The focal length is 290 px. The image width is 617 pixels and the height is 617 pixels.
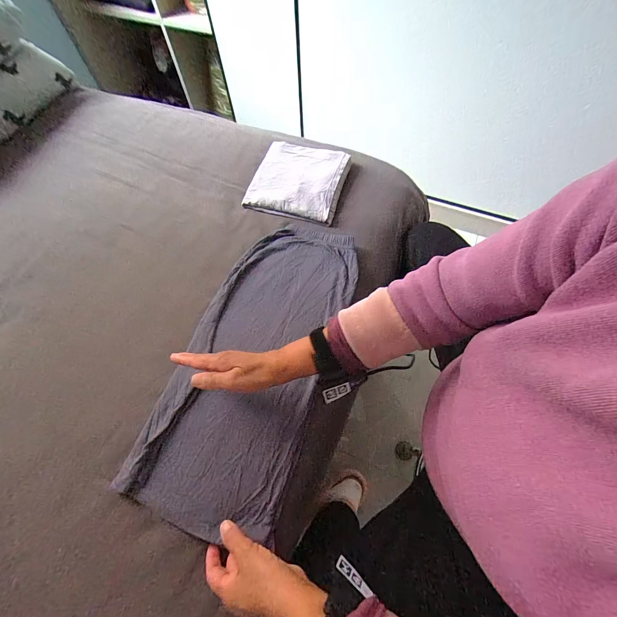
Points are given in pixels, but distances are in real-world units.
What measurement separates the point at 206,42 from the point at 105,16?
42.1 centimetres

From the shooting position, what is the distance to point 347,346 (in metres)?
0.349

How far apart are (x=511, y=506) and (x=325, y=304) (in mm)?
380

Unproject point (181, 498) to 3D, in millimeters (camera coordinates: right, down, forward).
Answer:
(-175, 262, 405)

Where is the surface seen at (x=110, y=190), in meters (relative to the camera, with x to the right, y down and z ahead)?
(-0.445, -0.265, 0.671)

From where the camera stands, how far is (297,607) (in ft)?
0.927

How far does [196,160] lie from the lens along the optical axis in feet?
2.231

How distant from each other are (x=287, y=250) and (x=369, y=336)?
0.302m

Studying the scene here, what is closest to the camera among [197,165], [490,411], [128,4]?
[490,411]

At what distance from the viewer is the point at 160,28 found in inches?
45.84

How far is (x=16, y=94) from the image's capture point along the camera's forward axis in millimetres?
780

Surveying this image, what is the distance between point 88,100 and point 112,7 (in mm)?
663

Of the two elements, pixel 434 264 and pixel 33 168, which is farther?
pixel 33 168

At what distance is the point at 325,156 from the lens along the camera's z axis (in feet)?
2.162

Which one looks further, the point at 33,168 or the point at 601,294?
the point at 33,168

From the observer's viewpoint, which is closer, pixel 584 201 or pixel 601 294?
pixel 601 294

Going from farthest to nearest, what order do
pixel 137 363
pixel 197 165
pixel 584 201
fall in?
pixel 197 165, pixel 137 363, pixel 584 201

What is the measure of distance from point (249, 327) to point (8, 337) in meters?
0.438

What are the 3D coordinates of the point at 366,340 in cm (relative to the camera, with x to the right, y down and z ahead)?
(6.8, 3.7, 34.2)

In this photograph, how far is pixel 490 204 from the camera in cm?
106.4

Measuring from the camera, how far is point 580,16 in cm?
65.9

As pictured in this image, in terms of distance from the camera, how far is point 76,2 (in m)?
1.161

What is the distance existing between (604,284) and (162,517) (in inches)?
20.62
